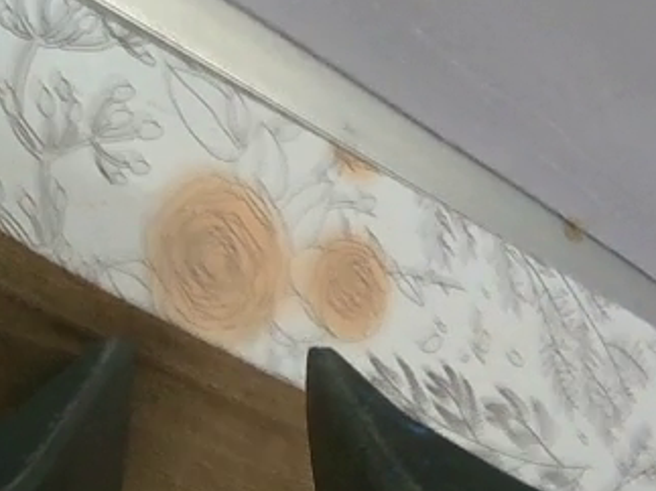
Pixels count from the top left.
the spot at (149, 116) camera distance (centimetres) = 17
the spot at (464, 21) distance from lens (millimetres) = 195
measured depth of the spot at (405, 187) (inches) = 9
